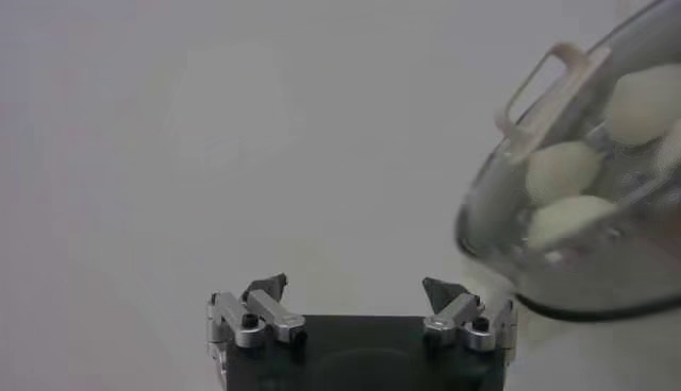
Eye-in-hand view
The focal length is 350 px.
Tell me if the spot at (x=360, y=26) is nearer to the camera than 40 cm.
no
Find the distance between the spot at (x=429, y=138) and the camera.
58.9 cm
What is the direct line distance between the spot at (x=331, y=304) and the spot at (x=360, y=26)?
47.3 cm
